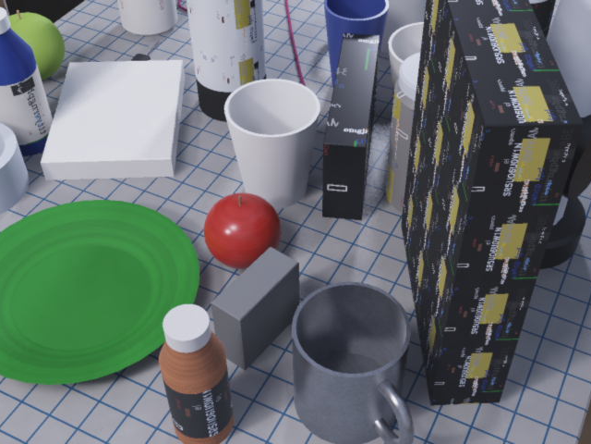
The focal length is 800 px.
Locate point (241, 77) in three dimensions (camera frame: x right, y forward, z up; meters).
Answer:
(-0.056, 0.838, 0.150)

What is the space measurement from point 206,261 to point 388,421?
23.1 cm

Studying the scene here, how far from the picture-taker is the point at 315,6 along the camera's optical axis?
1044 millimetres

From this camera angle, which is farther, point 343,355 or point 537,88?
point 343,355

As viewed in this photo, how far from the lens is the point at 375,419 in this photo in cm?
58.3

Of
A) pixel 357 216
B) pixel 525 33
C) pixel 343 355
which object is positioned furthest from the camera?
pixel 357 216

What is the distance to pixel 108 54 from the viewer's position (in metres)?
0.97

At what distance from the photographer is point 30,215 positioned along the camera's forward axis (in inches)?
29.53

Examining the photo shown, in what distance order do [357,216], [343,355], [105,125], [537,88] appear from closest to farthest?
[537,88] → [343,355] → [357,216] → [105,125]

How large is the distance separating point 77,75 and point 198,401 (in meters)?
0.48

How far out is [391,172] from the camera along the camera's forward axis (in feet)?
2.46

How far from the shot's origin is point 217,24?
792 millimetres

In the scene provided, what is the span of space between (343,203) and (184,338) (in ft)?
0.91

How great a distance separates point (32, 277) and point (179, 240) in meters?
0.13

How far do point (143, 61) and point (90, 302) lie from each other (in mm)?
331

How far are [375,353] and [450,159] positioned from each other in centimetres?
19.4

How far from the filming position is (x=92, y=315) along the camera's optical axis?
68.7 centimetres

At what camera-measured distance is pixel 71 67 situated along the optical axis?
90.9 centimetres

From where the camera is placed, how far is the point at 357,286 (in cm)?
59.5

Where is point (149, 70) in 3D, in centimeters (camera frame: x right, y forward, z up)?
(-16.3, 90.4, 16.8)

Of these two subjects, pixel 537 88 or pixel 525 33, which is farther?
pixel 525 33

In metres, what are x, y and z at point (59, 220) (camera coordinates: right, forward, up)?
(-0.217, 0.752, 0.001)

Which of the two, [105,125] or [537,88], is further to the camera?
[105,125]
